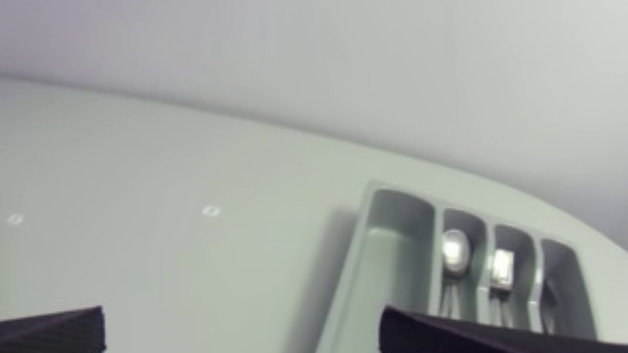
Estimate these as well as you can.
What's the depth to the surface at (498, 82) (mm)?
666 millimeters
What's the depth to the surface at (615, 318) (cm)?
47.5 centimeters
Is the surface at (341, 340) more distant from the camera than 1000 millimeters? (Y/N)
N
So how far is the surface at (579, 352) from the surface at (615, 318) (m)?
0.573 meters
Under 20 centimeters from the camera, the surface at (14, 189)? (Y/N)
N
